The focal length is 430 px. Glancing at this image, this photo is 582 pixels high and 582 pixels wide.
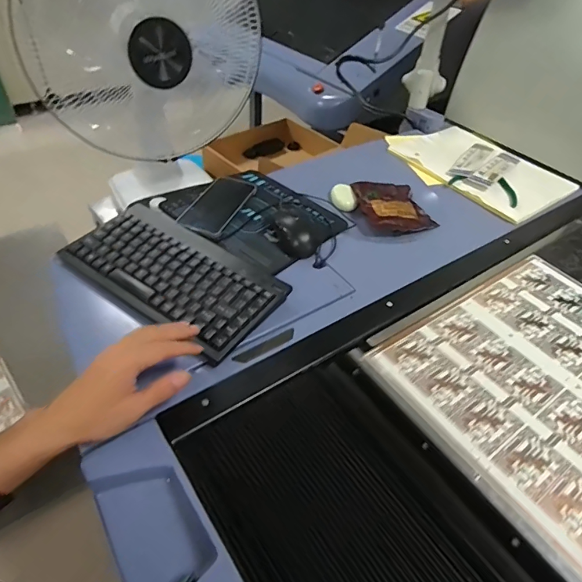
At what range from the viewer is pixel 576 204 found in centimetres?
82.6

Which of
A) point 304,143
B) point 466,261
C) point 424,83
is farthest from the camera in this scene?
point 304,143

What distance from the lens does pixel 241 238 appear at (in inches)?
26.19

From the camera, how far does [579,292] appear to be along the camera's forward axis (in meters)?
0.64

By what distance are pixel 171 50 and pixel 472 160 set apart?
0.66m

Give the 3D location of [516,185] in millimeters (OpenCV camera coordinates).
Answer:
(441, -207, 834)

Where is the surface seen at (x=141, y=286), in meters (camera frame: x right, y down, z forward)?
(-0.193, -0.006, 0.550)

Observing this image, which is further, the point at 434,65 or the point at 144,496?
the point at 434,65

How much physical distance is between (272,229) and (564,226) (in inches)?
20.60

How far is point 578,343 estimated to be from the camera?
559mm

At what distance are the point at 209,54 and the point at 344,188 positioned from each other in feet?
1.69

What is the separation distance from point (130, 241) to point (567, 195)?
32.09 inches

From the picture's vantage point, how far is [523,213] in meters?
0.77

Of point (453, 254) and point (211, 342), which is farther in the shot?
point (453, 254)

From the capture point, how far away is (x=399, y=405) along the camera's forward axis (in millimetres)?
475

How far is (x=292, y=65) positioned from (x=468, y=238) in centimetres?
120.3

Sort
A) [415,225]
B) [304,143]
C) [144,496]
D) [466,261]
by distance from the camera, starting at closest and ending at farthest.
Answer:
[144,496] < [466,261] < [415,225] < [304,143]

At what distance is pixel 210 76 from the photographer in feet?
3.47

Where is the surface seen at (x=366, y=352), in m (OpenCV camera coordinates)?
(0.092, 0.076, 0.520)

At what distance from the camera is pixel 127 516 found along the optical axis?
39.4 cm

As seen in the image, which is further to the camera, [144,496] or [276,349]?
[276,349]

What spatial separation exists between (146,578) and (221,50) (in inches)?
41.68

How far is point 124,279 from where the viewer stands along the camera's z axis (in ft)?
1.83
